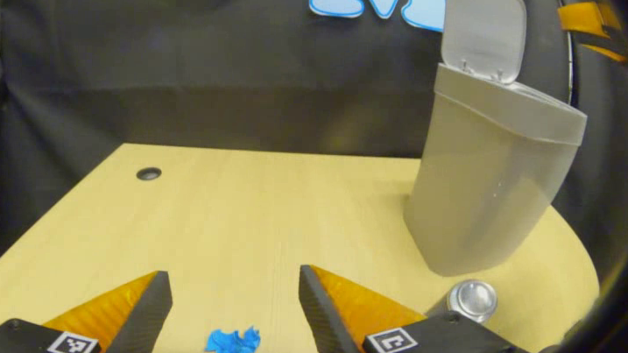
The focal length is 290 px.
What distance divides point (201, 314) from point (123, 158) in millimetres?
505

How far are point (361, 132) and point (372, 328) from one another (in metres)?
0.640

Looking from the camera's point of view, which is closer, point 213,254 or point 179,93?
point 213,254

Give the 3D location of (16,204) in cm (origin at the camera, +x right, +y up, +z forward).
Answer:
(-98.7, -15.3, 54.5)

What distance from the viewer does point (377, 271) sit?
0.395 metres

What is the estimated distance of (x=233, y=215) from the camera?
458 mm

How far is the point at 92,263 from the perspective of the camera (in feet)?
0.962

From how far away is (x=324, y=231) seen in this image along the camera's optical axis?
18.13 inches

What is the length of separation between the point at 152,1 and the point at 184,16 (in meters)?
0.093

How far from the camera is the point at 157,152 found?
620mm

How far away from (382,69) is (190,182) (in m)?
0.524

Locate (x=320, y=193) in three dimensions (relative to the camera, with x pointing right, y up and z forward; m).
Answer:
(0.013, -0.038, 0.560)

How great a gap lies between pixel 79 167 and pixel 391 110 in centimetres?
92.4

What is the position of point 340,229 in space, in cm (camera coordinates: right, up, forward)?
(4.8, -10.0, 47.0)

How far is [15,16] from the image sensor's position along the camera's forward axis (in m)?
0.309

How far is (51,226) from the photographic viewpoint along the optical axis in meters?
0.319

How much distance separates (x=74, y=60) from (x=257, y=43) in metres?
0.491

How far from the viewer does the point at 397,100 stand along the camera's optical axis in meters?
0.657

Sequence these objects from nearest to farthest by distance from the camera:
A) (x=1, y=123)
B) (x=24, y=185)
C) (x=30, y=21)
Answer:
(x=30, y=21) < (x=1, y=123) < (x=24, y=185)

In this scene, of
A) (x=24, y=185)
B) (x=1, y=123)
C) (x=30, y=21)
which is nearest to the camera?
(x=30, y=21)

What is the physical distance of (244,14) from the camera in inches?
19.47

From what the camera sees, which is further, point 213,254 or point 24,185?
point 24,185
